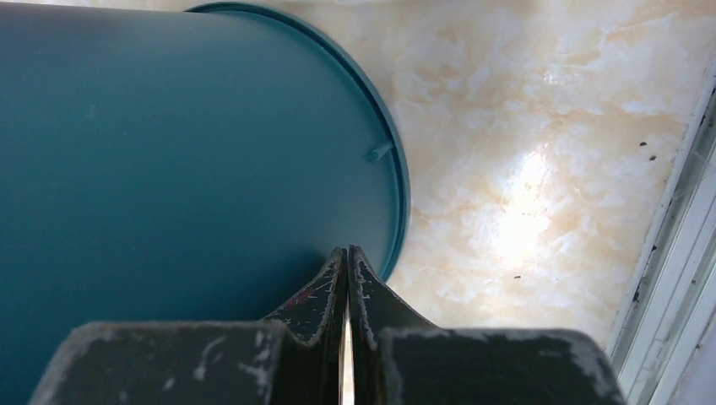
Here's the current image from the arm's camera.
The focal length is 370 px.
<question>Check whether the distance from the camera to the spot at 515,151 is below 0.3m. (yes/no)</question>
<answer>yes</answer>
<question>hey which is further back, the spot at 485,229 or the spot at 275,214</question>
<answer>Probably the spot at 485,229.</answer>
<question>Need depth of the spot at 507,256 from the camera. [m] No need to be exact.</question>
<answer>Roughly 0.23m.</answer>
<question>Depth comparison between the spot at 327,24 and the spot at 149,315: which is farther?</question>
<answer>It would be the spot at 327,24.</answer>
